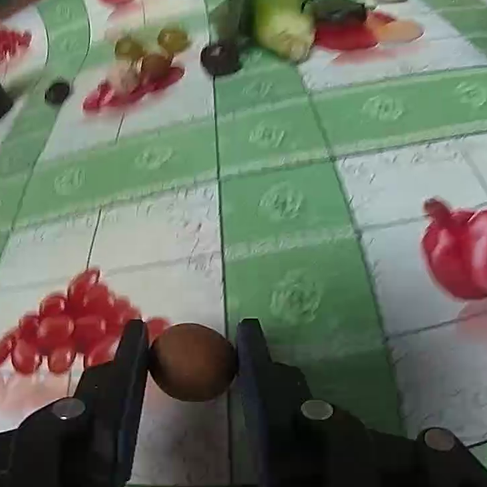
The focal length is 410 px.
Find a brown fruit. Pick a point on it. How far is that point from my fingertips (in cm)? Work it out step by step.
Where the fingertips would meet: at (192, 343), depth ~ 12.9 cm
Brown fruit: at (192, 360), depth ~ 11.2 cm
Ahead = object depth - fingertip depth = 11.2 - 12.9 = -1.7 cm
Right of the fingertips ~ 0.0 cm
Down from the fingertips ~ 0.0 cm
Total distance = sqrt(ahead**2 + right**2 + down**2) = sqrt((-1.7)**2 + 0.0**2 + 0.0**2) = 1.7 cm
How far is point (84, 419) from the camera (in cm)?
7.4
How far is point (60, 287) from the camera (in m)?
0.196
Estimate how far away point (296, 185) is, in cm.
18.9
